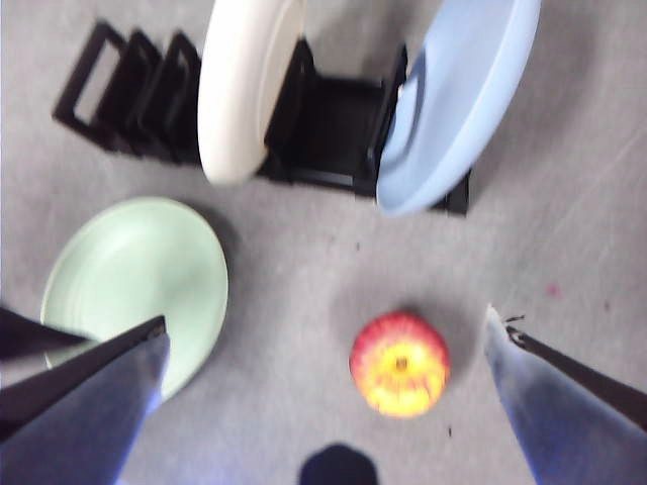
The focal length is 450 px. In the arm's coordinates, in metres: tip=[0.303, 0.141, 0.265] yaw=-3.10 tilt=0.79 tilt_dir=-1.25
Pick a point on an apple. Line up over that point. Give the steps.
Apple: at (400, 364)
Spot straight below the gripper: (401, 381)
Offset right in the picture ~ 0.000 m
Offset up in the picture ~ 0.011 m
Picture right, in the arm's axes = (cos(yaw), sin(yaw)) = (cos(-3.10), sin(-3.10)) = (-0.999, -0.042)
Picture up, in the arm's axes = (-sin(yaw), cos(yaw)) = (0.042, -0.999)
Move = offset right * picture right + offset up * picture up = 0.000 * (-0.999, -0.042) + 0.011 * (0.042, -0.999) = (0.000, -0.011) m
Goal = tip + move = (0.303, 0.141) + (0.000, -0.011) = (0.303, 0.130) m
Distance to move = sqrt(0.000**2 + (-0.011)**2) = 0.011 m
Lined up already (within 0.02 m)? 0.011 < 0.02, so yes
